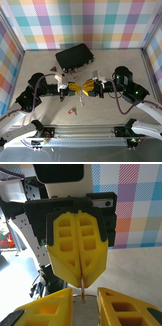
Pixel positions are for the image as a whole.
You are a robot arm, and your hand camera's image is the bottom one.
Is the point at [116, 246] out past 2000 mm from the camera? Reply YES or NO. NO.
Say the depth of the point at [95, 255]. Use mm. Maybe 101 mm.
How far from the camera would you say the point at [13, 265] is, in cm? 69.7 cm from the camera.
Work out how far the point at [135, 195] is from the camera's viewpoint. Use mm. Looks like 645 mm.
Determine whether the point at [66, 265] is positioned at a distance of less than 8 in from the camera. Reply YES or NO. YES.
